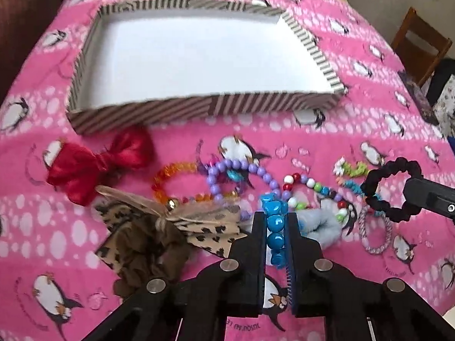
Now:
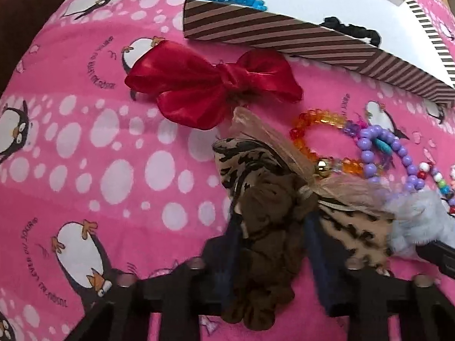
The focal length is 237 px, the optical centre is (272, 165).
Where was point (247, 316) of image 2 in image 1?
hidden
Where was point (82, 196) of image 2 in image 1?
[42, 258]
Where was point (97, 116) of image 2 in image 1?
[38, 205]
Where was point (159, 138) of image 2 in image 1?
[75, 213]
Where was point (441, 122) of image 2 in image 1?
[319, 125]
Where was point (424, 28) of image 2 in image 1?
[299, 38]
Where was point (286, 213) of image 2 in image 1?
[143, 243]
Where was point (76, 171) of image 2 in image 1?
[35, 243]
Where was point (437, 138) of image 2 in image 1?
[313, 143]
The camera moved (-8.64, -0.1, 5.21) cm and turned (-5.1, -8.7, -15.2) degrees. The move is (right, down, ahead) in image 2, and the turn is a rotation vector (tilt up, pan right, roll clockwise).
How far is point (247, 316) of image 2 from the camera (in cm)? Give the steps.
Same point in image 1: hidden, so can't triangulate
Depth by eye ≈ 9.9 cm
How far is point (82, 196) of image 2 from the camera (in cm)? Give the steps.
Same point in image 1: (42, 258)
Lens distortion: too large to triangulate
Depth by eye ≈ 9.6 cm
